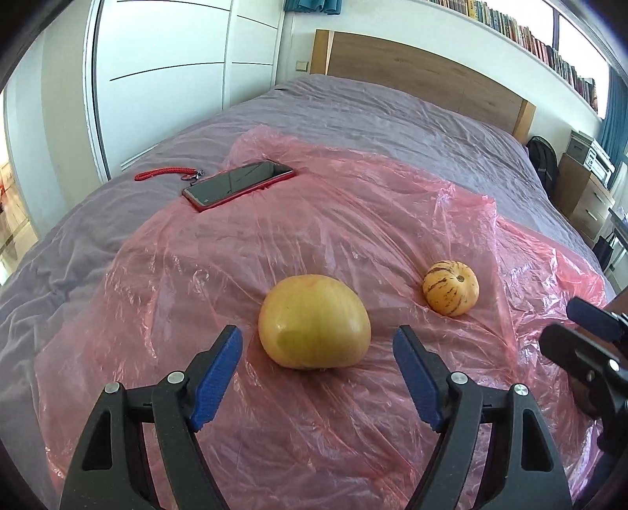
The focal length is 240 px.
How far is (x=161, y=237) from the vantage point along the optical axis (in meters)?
0.193

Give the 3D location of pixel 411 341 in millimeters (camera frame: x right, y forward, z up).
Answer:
(42, 94, -33)

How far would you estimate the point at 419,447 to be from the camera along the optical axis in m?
0.106

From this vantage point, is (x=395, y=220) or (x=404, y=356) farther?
(x=395, y=220)

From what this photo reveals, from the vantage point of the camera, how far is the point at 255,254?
0.197 metres

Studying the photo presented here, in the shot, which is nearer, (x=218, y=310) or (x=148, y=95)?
(x=218, y=310)

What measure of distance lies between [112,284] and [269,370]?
6.21 inches

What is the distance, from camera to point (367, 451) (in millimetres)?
109

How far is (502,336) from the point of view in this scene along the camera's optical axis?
16.1cm

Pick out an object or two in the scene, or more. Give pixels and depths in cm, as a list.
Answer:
- red-cased phone [239,184]: 30.5 cm
- large yellow round fruit [314,321]: 12.6 cm
- pink plastic sheet [274,235]: 21.6 cm
- red lanyard [171,170]: 31.2 cm

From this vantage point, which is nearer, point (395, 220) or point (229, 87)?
point (395, 220)

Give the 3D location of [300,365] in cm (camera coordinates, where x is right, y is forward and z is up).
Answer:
(-0.8, 13.3, -6.0)

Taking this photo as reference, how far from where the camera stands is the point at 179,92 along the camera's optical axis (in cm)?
63.4

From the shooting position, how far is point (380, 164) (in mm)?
332

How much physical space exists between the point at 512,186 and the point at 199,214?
822 millimetres

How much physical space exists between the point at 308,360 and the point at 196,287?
10.0 cm

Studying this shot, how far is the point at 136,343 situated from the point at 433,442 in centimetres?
20.9

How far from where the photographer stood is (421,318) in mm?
176
